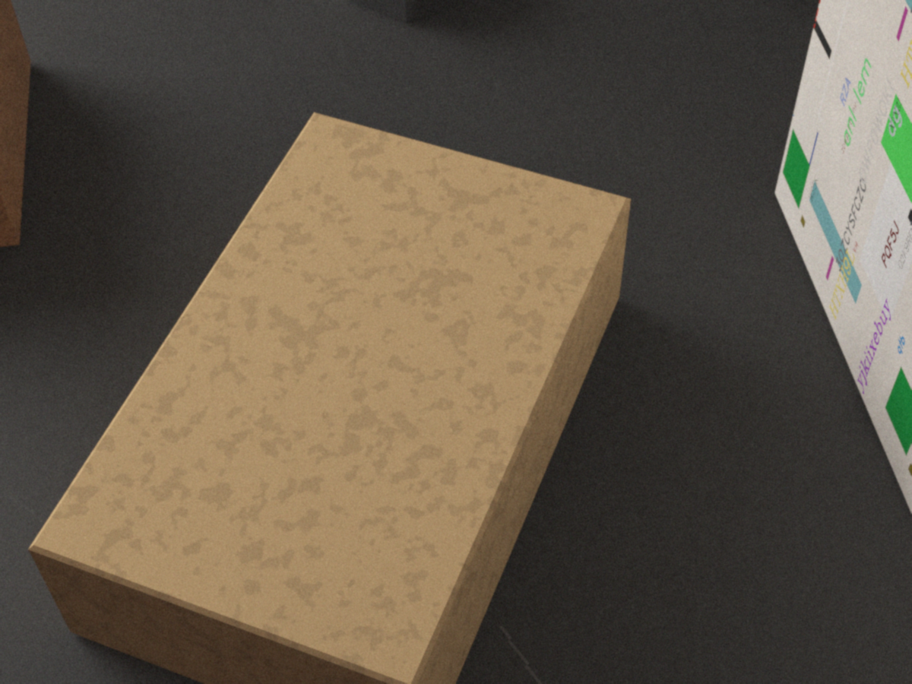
From where the camera stands, is the surface at (787, 213) or the surface at (862, 540) closer?

the surface at (862, 540)

Find the distance between the surface at (842, 294) and the camera.

approx. 30.1 cm

Which one is more in the foreground, the surface at (438, 5) or the box at pixel (343, 420)?

the box at pixel (343, 420)

The surface at (907, 99) — depth?

approx. 25.6 cm

Where along the depth axis is the surface at (285, 465), counting from the camera?

approx. 25.3 cm

What depth would a depth sensor at the camera report for the surface at (470, 413)?

approx. 25.9 cm

